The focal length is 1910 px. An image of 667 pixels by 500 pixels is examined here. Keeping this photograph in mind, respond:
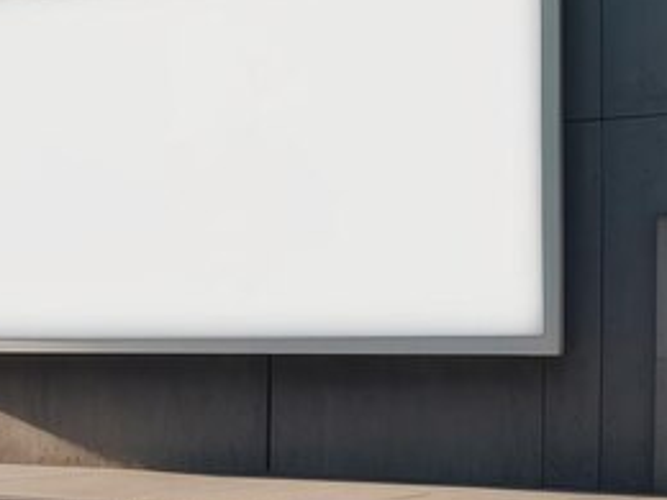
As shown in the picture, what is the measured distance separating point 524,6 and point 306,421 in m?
4.41

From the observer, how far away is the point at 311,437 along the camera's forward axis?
713 inches

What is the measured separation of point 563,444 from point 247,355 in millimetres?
3311

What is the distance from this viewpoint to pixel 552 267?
54.8 ft

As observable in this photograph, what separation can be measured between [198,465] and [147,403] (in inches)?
33.7

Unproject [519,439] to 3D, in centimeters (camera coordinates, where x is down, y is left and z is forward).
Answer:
(166, -162, 1705)

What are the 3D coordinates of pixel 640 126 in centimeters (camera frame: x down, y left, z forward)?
(-106, -261, 1667)

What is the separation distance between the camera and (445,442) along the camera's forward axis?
17381mm

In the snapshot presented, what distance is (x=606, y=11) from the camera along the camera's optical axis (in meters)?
16.8

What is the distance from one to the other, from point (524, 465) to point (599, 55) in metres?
3.63

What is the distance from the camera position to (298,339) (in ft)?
58.6

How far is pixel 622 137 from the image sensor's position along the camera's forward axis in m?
16.8

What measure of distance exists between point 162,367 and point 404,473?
2.84 m

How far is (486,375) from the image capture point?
1726 cm

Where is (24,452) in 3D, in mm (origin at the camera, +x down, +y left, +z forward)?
(2114, 3210, 19793)

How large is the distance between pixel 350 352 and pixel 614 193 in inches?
109

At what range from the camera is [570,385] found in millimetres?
16902

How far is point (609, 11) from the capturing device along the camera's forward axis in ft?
55.2
